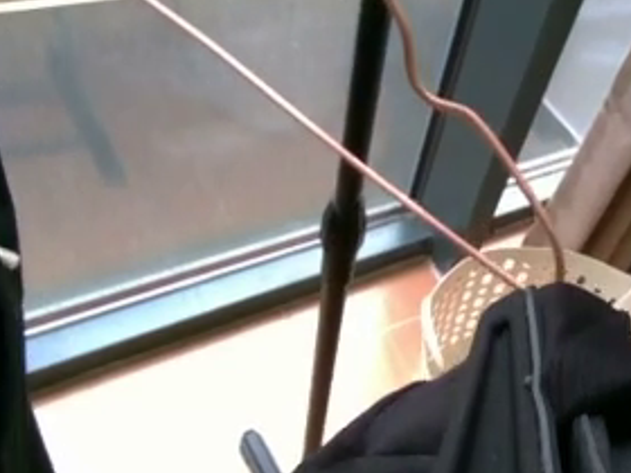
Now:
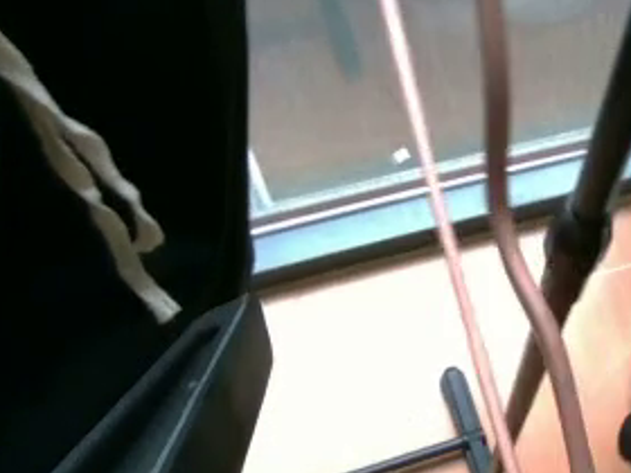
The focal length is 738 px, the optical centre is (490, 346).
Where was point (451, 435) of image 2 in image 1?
out of view
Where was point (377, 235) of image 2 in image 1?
[160, 321]
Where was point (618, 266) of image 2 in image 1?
[389, 326]
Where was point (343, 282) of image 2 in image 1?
[130, 372]
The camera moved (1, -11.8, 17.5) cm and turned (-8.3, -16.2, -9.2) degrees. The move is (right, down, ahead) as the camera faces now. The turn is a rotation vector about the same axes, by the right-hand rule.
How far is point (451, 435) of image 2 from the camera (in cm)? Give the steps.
Same point in image 1: out of view, so can't triangulate
Estimated depth ≈ 118.9 cm
